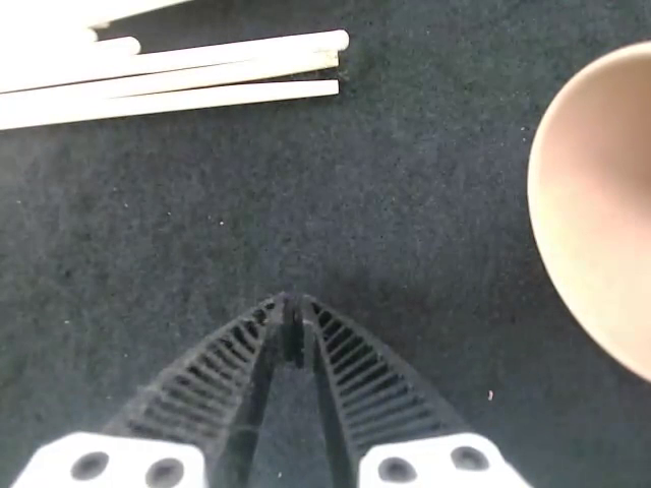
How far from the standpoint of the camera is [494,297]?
0.137 metres

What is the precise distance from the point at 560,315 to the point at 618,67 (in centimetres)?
7.2

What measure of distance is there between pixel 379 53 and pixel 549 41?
0.171ft

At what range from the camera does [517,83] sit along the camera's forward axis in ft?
0.469

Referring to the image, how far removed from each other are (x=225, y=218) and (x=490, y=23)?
0.340ft

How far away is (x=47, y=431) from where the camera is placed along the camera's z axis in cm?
13.8

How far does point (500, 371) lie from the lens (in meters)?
0.135

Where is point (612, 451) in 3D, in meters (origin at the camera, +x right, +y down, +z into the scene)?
(0.083, 0.060, 0.130)

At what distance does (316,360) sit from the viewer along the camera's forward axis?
0.112m

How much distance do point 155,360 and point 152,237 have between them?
0.126 feet

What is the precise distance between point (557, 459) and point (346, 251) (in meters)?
0.084

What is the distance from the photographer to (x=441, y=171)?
142 millimetres

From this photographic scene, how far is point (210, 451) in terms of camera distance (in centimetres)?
7.9

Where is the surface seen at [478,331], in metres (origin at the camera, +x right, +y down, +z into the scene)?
(0.047, 0.028, 0.137)

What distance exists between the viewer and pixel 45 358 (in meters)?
0.141

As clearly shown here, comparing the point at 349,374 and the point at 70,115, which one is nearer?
the point at 349,374

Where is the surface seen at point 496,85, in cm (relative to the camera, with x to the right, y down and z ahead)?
(5.5, -4.7, 14.3)

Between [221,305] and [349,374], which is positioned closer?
[349,374]

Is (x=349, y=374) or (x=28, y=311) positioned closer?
(x=349, y=374)

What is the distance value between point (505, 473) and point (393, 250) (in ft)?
0.241

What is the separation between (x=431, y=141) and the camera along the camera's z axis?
5.64 inches
